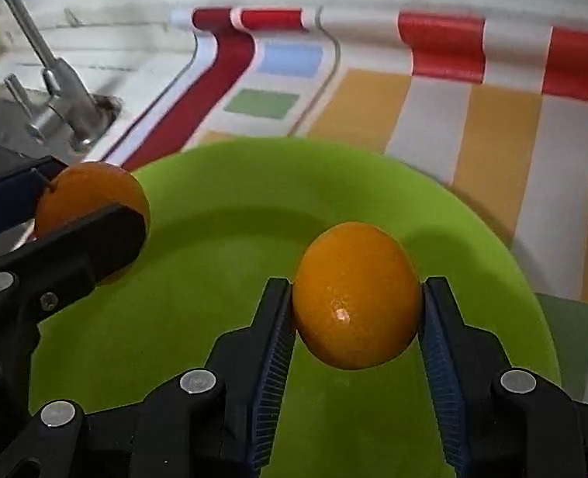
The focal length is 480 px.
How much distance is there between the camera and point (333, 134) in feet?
0.76

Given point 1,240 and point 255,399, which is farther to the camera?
point 1,240

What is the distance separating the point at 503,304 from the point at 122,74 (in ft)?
1.03

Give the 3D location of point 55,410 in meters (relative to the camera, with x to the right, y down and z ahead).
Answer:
(-0.044, 0.032, 0.076)

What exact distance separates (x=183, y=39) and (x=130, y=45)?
0.203 ft

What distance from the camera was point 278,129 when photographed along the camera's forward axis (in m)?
0.24

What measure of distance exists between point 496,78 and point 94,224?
0.647 ft

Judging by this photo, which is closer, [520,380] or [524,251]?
[520,380]

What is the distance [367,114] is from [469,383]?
0.576 ft

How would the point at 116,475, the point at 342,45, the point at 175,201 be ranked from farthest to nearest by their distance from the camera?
the point at 342,45
the point at 175,201
the point at 116,475

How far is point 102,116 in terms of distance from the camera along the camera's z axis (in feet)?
1.05

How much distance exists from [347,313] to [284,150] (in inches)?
4.44

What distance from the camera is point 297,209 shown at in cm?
19.4

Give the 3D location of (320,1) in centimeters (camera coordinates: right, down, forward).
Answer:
(1.2, -12.5, 23.2)

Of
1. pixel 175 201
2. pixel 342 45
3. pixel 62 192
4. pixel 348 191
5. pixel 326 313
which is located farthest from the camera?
pixel 342 45

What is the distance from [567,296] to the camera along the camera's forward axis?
0.15 metres

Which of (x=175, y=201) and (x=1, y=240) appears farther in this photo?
(x=1, y=240)

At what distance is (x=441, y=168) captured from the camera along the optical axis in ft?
0.65

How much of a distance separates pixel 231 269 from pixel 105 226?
0.07 metres

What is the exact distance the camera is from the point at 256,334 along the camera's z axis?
0.10 meters

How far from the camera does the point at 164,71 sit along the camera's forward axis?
316mm

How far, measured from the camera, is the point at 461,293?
0.486 feet

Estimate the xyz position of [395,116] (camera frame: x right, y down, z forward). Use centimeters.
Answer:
(4.9, -5.9, 22.5)
